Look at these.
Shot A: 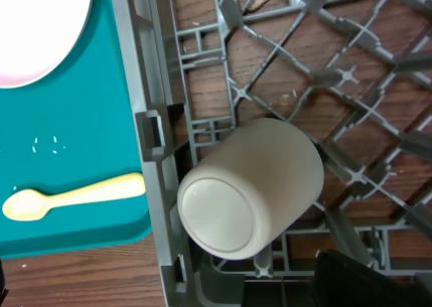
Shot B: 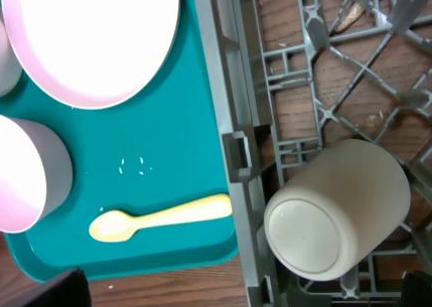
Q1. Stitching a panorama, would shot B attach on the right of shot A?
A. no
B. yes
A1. A. no

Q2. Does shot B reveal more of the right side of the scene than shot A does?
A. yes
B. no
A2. B. no

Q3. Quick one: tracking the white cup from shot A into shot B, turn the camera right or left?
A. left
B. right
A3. B. right

